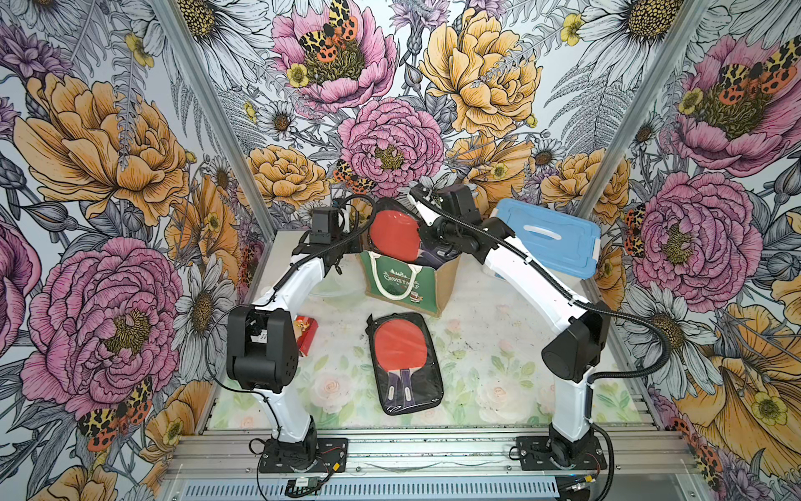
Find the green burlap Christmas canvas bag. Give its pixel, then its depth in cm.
(416, 287), 94.0 cm
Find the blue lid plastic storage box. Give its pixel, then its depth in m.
(571, 246), 0.950 m
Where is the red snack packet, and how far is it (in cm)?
(305, 328), 92.8 cm
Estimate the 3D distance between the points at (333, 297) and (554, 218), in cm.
76.6
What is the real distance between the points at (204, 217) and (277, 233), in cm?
37.2
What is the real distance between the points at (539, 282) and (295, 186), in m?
0.916
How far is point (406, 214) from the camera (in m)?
0.825
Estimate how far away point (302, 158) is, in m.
1.044
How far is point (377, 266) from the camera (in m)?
0.886
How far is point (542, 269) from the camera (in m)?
0.542
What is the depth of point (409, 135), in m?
0.993
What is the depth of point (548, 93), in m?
0.891
